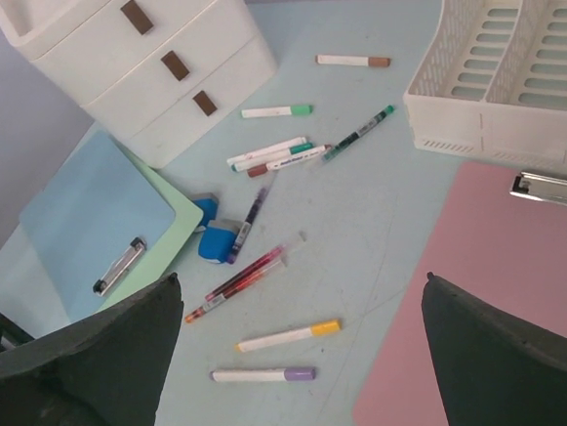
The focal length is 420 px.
To group a napkin with the silver clip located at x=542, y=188, which side of the photo, left or right, should it be placed on?
Right.
Seen from the wrist camera, if a straight sideways move brings the gripper against the silver clip, which side of the silver clip, right or left, gets touched?
Left.
